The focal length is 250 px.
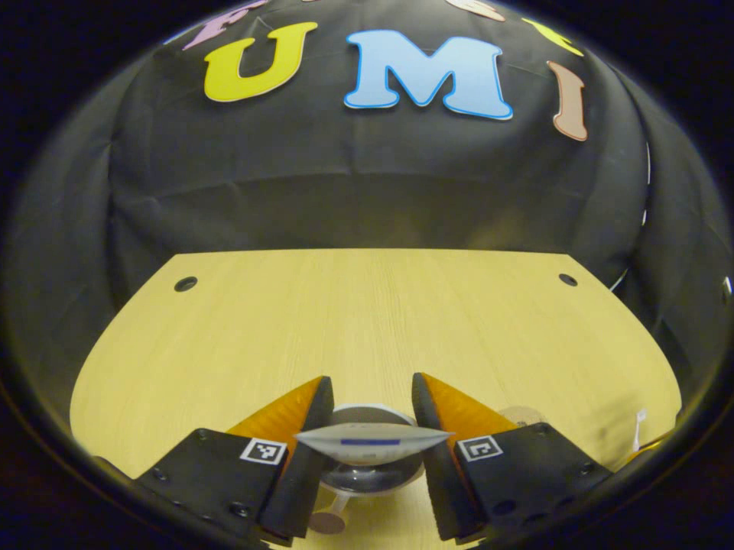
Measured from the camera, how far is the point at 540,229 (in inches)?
24.39

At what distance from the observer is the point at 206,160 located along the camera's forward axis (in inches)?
20.43

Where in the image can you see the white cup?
(361,480)

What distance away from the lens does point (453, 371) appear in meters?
0.301

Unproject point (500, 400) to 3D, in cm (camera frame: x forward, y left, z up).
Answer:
(24.6, -17.7, -19.0)

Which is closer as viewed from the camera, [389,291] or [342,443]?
[342,443]

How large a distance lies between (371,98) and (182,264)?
2.407 feet

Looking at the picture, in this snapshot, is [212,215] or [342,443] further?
[212,215]

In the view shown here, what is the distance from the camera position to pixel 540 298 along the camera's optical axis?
0.440 metres

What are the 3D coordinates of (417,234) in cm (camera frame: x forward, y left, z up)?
(65.1, -13.8, 12.6)

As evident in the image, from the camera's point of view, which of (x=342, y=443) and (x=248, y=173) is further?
(x=248, y=173)

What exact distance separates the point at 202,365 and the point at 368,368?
0.849 feet

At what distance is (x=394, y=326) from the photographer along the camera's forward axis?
38.8cm

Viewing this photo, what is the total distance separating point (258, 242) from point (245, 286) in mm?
252

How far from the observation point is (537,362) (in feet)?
0.957

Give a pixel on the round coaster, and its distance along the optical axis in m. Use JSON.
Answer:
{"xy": [521, 416], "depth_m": 0.216}

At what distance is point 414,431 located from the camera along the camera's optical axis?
0.247ft

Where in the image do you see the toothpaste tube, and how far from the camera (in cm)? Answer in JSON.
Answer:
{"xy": [374, 443], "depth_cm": 6.9}

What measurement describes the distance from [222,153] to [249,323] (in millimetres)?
549

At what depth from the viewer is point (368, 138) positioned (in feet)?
1.714
